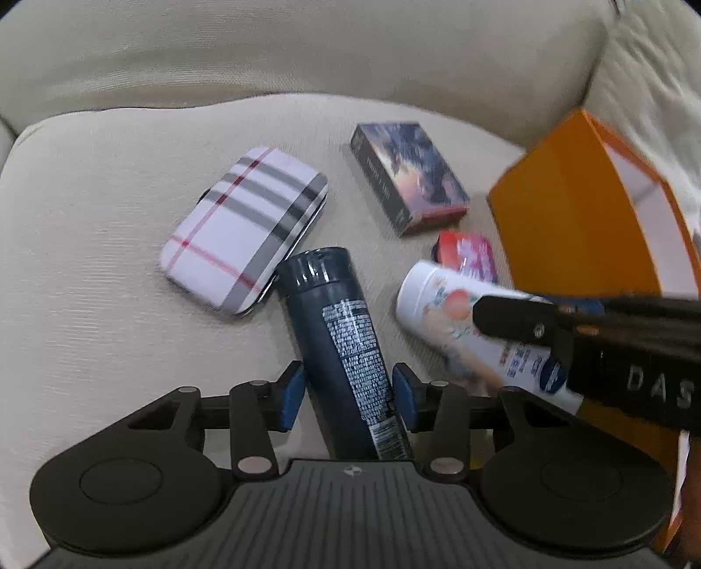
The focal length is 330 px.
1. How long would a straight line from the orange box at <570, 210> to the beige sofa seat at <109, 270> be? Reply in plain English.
The Euclidean distance from the orange box at <570, 210> to the beige sofa seat at <109, 270> measures 28.3 cm.
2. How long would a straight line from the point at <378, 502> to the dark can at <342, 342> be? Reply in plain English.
The Euclidean distance from the point at <378, 502> to the dark can at <342, 342> measures 8.4 cm.
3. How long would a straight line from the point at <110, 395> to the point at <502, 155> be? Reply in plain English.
The Euclidean distance from the point at <110, 395> to the point at <502, 155> measures 37.8 cm.
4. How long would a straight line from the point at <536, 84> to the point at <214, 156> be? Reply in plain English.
The Euclidean distance from the point at <536, 84> to the point at <214, 156> measures 35.5 cm.
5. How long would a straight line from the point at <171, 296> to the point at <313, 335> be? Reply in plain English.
The Euclidean distance from the point at <171, 296> to the point at <313, 335> measures 8.6 cm.
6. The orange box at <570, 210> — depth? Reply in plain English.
The depth of the orange box at <570, 210> is 16.8 cm.
